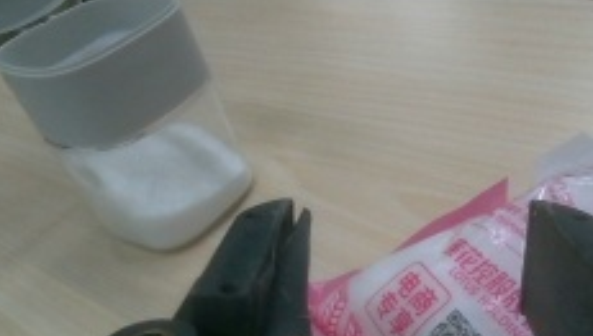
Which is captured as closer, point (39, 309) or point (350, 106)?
point (39, 309)

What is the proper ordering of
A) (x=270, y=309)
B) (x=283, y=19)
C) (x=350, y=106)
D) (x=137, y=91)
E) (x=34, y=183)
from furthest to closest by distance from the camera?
1. (x=283, y=19)
2. (x=34, y=183)
3. (x=350, y=106)
4. (x=137, y=91)
5. (x=270, y=309)

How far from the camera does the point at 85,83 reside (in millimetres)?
230

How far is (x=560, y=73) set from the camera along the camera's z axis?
0.316 metres

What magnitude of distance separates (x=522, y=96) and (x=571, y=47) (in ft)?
0.201

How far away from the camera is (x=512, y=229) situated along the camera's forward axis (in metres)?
0.166

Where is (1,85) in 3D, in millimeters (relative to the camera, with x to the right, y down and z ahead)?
(-267, -74, 546)

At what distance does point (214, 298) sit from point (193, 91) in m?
0.202

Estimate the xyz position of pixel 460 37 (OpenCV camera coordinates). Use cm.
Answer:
(11.5, -9.1, 38.4)

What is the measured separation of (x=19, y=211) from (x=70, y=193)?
0.106ft

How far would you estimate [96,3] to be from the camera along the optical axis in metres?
0.288

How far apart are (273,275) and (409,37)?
353mm

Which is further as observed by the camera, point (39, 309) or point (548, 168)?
point (39, 309)

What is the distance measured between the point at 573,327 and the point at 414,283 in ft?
0.300

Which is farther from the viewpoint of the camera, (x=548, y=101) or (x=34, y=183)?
(x=34, y=183)

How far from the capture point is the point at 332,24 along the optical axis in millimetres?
461

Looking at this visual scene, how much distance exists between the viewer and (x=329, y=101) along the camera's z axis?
36.1cm

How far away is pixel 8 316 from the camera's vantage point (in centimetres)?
28.0

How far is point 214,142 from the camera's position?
0.916ft

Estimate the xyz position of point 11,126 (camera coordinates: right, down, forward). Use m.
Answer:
(-0.220, -0.031, 0.464)

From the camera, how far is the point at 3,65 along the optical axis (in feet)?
0.808

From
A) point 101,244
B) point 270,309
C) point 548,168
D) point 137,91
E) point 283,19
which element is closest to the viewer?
point 270,309

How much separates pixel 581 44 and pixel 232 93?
23.4cm
